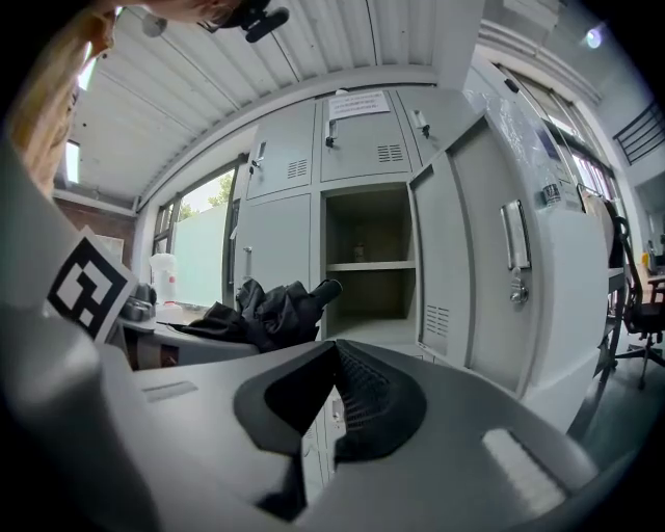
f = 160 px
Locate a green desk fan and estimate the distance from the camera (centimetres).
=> no green desk fan in this image
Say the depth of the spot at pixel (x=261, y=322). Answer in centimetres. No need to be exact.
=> ~15 cm
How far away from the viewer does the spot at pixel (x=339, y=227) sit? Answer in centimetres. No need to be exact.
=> ~74 cm
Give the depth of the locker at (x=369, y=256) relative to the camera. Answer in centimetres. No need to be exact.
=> ~73 cm
